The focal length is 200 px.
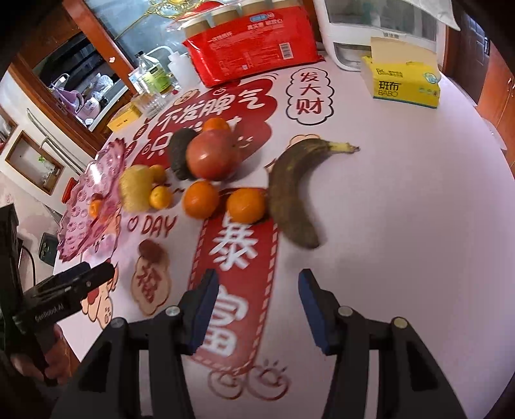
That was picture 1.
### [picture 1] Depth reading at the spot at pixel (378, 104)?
approximately 0.234 metres

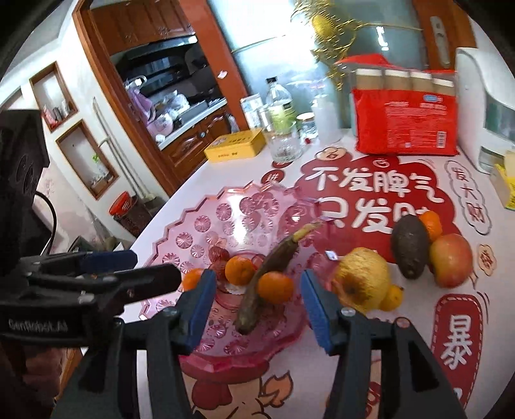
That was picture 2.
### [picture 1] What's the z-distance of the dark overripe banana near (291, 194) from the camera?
approximately 0.184 metres

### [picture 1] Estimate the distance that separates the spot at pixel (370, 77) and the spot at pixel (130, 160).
approximately 0.525 metres

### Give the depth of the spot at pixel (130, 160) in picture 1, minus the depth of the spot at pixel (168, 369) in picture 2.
0.336 metres

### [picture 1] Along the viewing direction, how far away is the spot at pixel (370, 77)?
approximately 0.223 metres

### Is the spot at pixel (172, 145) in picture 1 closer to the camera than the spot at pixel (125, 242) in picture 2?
yes

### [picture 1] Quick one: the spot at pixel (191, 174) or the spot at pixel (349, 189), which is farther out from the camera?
the spot at pixel (191, 174)

